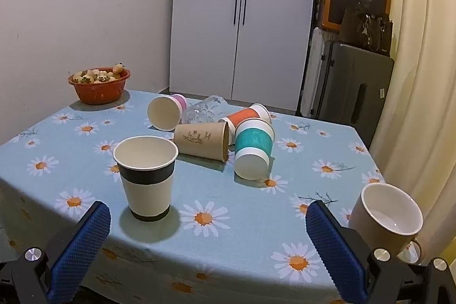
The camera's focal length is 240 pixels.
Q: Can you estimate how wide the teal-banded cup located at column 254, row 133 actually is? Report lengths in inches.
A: 2.3 inches
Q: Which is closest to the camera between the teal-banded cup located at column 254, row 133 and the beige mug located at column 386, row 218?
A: the beige mug
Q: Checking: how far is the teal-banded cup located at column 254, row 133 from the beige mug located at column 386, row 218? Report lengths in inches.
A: 10.1 inches
